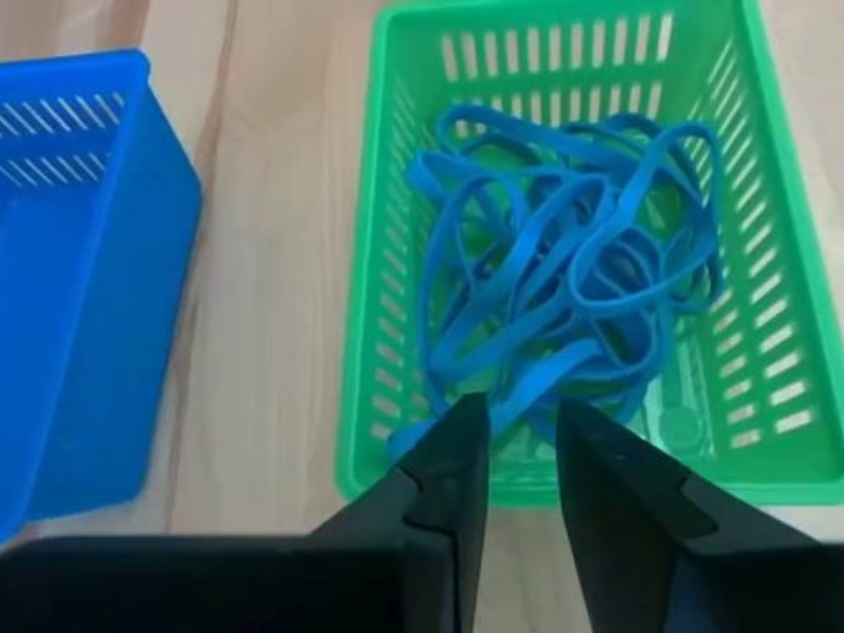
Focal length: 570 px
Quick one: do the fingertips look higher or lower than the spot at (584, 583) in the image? higher
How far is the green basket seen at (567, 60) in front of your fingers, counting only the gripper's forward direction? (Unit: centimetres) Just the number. 11.3
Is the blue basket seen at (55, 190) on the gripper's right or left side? left
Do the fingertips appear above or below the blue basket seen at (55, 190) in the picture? below
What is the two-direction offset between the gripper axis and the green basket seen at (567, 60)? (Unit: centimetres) right 2.1; up 6.9
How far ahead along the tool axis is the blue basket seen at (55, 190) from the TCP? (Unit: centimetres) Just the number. 14.4
